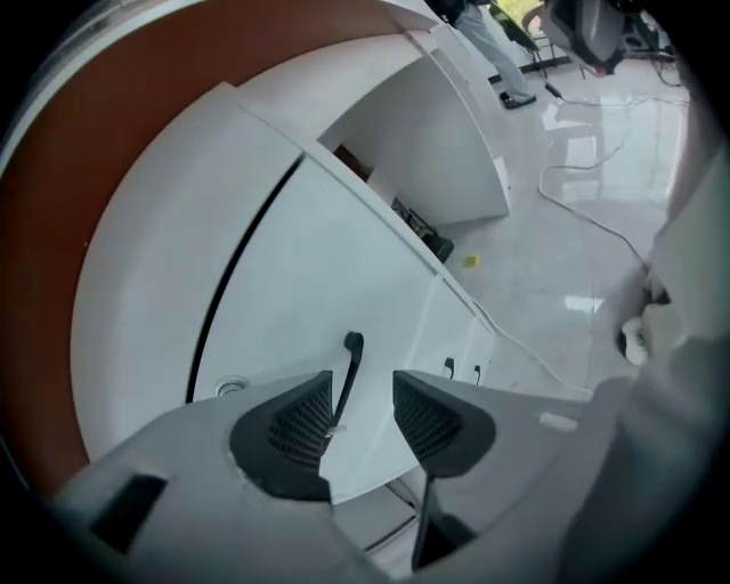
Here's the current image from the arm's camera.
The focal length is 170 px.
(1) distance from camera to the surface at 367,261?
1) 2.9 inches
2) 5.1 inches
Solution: 2
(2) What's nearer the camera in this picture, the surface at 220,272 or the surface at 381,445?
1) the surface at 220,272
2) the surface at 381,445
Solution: 1
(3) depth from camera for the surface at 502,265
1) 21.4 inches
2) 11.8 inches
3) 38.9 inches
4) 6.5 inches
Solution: 1
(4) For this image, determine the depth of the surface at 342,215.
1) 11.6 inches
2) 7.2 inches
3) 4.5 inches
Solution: 3
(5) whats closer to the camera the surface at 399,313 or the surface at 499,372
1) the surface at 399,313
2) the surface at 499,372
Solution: 1
